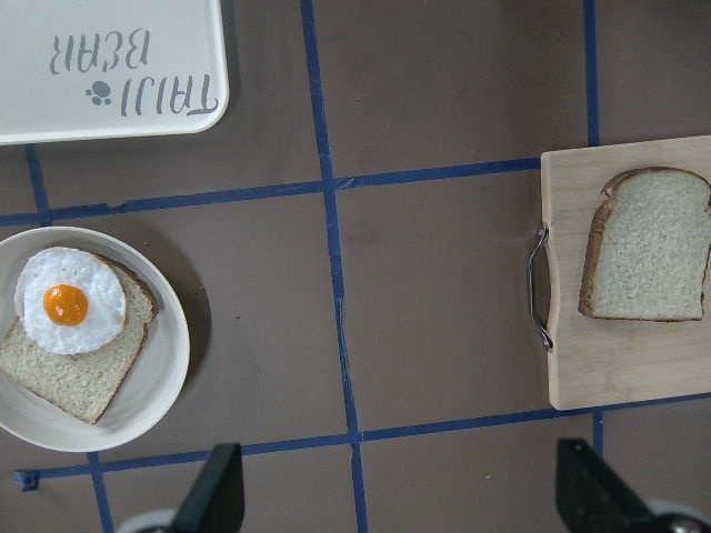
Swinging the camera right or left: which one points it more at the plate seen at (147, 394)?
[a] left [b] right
a
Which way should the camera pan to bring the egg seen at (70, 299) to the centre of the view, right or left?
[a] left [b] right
a
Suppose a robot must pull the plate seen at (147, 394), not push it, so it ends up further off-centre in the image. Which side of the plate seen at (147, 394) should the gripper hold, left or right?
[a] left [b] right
a
